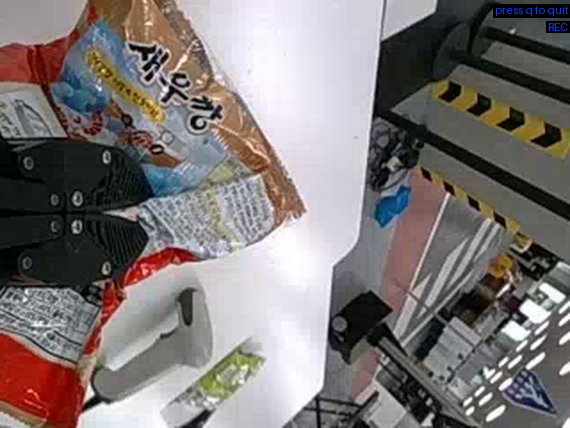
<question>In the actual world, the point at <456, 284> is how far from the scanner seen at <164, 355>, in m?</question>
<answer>8.74</answer>
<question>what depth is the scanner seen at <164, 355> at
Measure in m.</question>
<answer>0.46</answer>
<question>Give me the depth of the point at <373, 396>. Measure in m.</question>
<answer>3.28</answer>
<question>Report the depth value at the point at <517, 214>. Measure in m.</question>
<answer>2.33</answer>
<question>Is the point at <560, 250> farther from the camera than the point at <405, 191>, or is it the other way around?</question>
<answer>point at <405, 191></answer>
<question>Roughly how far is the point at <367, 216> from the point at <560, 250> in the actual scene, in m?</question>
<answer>1.15</answer>
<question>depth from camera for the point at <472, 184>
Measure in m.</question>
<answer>2.47</answer>
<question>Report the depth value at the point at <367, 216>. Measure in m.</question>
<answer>2.82</answer>
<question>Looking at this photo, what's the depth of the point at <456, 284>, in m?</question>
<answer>8.24</answer>
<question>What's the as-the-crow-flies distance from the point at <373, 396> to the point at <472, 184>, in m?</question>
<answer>1.96</answer>
